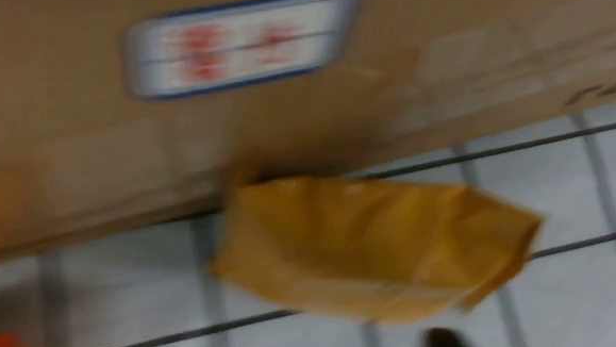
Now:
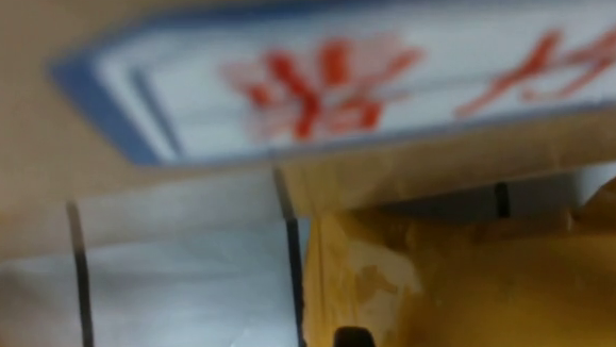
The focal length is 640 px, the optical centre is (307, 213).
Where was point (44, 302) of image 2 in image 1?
[22, 322]
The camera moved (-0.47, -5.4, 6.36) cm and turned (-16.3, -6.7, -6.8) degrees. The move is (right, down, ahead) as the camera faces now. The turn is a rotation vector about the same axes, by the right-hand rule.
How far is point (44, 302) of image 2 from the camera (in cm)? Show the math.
Same point in image 1: (22, 322)
Lens distortion: small
With the camera's turn undone = (22, 322) rotated by (16.3, 6.7, 6.8) degrees = (108, 109)
Shift in y = 109 - 302 = -193 px
Pixels from centre = 109 - 213 = -104 px
Depth = (focal length · move down - pixels from centre · move ahead) / shift = (640 · (-5.4) - (-104) · 6.36) / (-193) = (-3456 - (-661.44)) / (-193) = -2794.56 / (-193) = 14.5 cm
